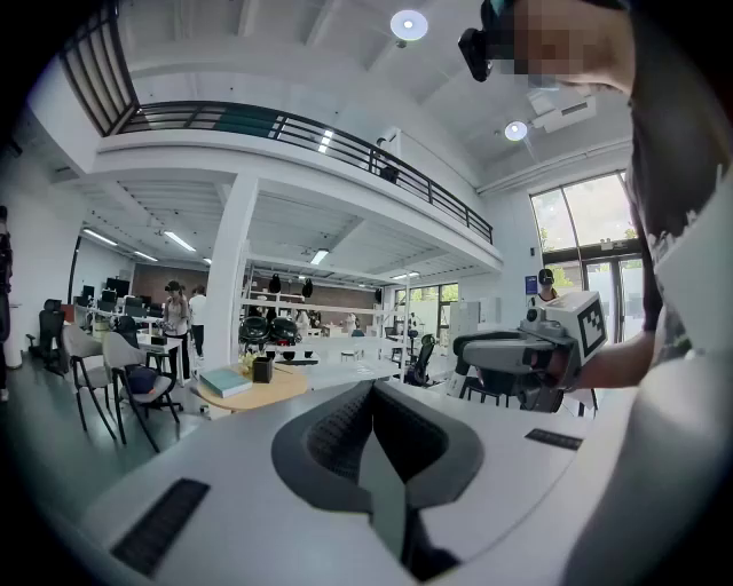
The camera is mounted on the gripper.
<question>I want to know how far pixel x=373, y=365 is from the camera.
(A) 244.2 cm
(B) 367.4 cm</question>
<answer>A</answer>
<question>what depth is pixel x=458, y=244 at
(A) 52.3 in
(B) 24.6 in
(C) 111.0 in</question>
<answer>C</answer>
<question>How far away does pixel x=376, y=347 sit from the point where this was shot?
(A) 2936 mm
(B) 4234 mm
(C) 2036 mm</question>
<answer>C</answer>
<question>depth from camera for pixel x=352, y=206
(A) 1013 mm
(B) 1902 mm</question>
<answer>B</answer>
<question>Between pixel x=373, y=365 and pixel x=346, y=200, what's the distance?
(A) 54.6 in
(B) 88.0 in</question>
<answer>B</answer>
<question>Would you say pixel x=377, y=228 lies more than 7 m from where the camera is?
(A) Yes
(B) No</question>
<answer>B</answer>
